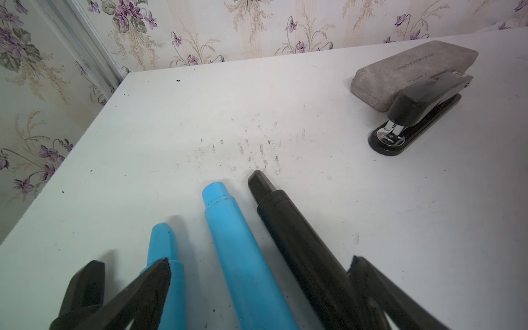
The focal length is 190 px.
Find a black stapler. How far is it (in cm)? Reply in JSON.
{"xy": [422, 102], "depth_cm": 16.9}
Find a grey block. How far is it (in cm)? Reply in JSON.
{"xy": [380, 79], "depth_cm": 24.1}
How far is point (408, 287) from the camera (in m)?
0.139
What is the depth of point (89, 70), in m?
0.378
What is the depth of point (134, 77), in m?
0.382
